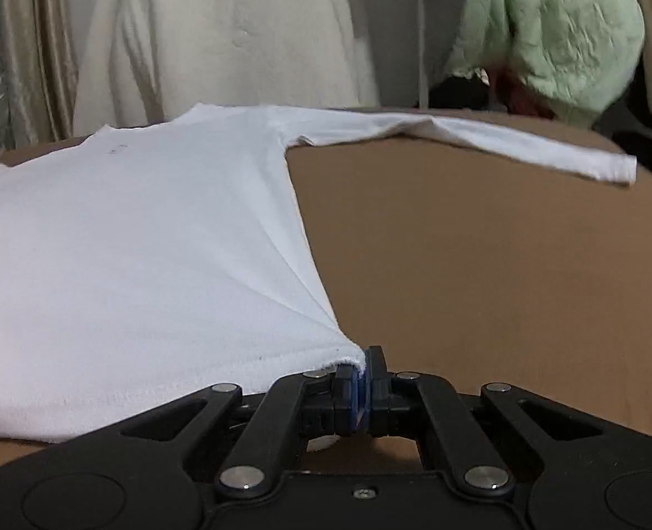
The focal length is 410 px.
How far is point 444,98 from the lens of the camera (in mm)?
947

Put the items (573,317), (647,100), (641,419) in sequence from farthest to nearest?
(647,100), (573,317), (641,419)

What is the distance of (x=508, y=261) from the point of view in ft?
0.767

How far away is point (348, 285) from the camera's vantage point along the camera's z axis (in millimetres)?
227

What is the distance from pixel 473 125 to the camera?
42.5 centimetres

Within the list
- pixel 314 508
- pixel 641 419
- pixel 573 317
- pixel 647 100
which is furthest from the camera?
pixel 647 100

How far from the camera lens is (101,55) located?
0.913 meters

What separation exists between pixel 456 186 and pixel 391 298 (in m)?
0.161

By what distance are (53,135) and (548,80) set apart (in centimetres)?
158.4

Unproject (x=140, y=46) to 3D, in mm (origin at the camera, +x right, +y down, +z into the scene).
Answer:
(-460, -521, 848)

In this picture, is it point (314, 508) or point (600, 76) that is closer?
point (314, 508)

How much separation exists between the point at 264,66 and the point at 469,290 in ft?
2.686

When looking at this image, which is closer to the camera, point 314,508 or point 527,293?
point 314,508

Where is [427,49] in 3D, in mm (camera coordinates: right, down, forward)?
(233, -513, 882)

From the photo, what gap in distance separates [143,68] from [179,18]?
0.156 m

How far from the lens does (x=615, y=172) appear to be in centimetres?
33.4

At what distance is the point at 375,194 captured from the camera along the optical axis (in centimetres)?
32.8

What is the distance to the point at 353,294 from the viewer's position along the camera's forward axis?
8.62 inches

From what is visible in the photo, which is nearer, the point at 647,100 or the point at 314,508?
the point at 314,508

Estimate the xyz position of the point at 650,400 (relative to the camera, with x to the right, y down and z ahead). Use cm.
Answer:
(14.0, 6.1, 13.6)

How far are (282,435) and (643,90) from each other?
1.132 m

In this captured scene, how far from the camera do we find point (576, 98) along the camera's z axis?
0.799 metres

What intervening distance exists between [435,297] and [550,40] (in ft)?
3.050
